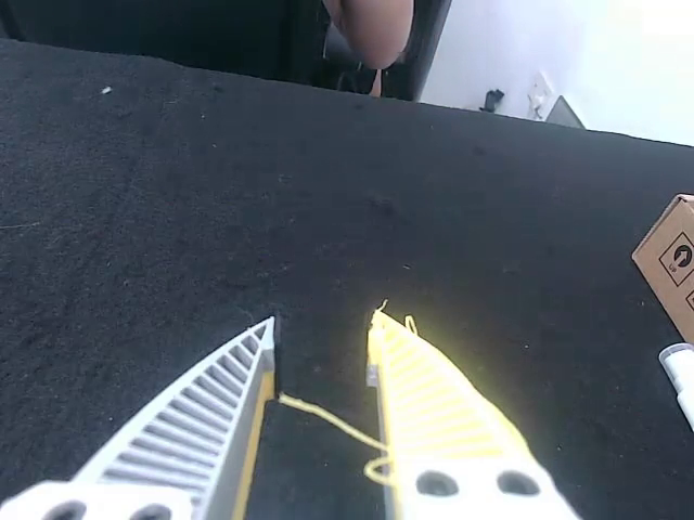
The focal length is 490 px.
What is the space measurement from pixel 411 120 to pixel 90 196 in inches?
9.65

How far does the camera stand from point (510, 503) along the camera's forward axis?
0.072 meters

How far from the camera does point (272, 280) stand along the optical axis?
26.1 cm

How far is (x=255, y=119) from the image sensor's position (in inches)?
14.34

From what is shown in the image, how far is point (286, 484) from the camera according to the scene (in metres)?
0.192

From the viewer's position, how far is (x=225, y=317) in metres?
0.240

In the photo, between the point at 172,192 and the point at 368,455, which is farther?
the point at 172,192

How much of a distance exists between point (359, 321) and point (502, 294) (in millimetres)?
90

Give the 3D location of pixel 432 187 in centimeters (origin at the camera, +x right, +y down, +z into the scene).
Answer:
(6.8, -4.7, 34.3)

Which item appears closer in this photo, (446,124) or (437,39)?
(446,124)

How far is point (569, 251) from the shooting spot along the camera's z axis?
32.0 cm

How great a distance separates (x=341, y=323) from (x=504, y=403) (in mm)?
86

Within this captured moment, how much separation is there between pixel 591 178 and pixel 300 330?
27.9cm

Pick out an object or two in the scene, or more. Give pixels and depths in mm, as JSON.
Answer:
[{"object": "table", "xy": [217, 195], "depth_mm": 301}]

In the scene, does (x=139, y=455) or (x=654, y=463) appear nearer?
(x=139, y=455)

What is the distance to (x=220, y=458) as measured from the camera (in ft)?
0.278

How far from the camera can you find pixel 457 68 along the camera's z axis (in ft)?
5.925

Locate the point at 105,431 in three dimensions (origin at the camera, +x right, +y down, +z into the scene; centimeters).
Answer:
(-9.0, 6.9, 19.4)
